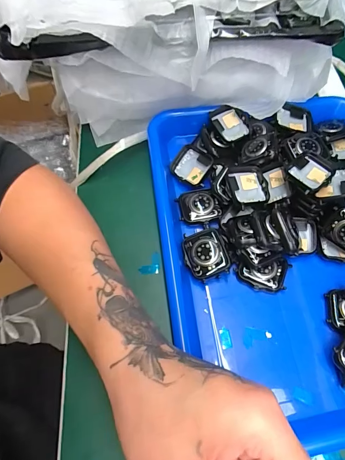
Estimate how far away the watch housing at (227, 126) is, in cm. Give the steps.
Edges: (221, 106), (238, 140)
Actual size ≈ 4.1 cm
Size in pixels = sqrt((238 - 221)^2 + (140 - 106)^2) = 38 px
Focal length ≈ 320 px
Depth = focal length * actual size / size in pixels = 320 * 4.1 / 38 = 34.5 cm
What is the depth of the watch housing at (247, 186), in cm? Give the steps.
Edges: (228, 186), (267, 186)
Actual size ≈ 3.8 cm
Size in pixels = 267 - 228 = 39 px
Depth = focal length * actual size / size in pixels = 320 * 3.8 / 39 = 31.2 cm
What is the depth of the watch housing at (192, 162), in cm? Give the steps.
Edges: (201, 151), (181, 180)
Actual size ≈ 3.7 cm
Size in pixels = sqrt((201 - 181)^2 + (180 - 151)^2) = 35 px
Depth = focal length * actual size / size in pixels = 320 * 3.7 / 35 = 33.8 cm
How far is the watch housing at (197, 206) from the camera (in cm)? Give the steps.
Edges: (179, 207), (221, 207)
Actual size ≈ 4.2 cm
Size in pixels = 221 - 179 = 42 px
Depth = focal length * actual size / size in pixels = 320 * 4.2 / 42 = 32.0 cm
